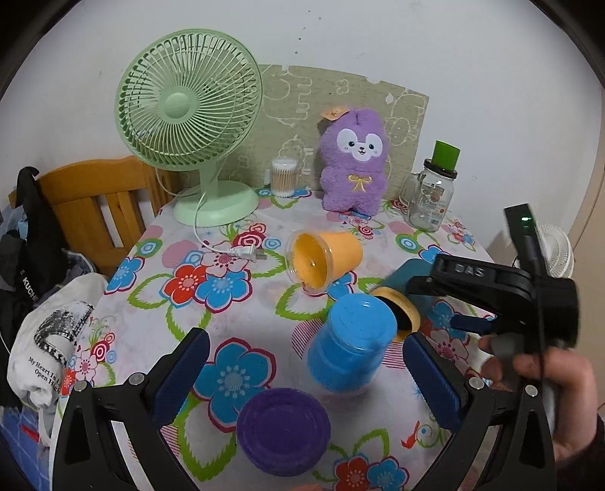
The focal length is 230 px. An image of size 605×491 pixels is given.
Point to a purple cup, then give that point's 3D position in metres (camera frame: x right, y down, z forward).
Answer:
(284, 431), at (-0.011, 0.091, 0.102)

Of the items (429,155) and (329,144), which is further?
(429,155)

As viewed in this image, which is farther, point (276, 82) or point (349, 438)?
point (276, 82)

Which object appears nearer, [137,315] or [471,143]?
[137,315]

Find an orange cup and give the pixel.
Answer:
[325, 261]

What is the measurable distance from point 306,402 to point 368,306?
0.088m

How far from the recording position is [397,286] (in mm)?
234

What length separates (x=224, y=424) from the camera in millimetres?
159

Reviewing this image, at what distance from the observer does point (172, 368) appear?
7.3cm

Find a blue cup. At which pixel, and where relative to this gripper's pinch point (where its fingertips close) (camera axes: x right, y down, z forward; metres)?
(352, 344), offset (0.033, 0.020, 0.019)

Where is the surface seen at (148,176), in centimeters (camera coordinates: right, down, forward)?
(-36.1, -20.2, 42.1)

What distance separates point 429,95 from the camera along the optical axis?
1.210 feet

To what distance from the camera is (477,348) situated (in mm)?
230

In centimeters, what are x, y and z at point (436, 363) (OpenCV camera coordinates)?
(5.5, 4.1, 7.9)

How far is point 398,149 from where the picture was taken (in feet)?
1.528

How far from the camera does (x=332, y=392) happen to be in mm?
194

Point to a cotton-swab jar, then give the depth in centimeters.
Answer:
[284, 178], 45.7 centimeters

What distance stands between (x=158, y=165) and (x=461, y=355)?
49.4 cm

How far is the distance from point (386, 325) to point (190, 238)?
0.326 m

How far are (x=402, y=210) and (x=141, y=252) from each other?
0.543 meters

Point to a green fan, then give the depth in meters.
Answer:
(189, 113), 0.221 meters

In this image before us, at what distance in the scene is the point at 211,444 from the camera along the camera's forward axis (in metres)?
0.142

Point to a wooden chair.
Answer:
(95, 204)
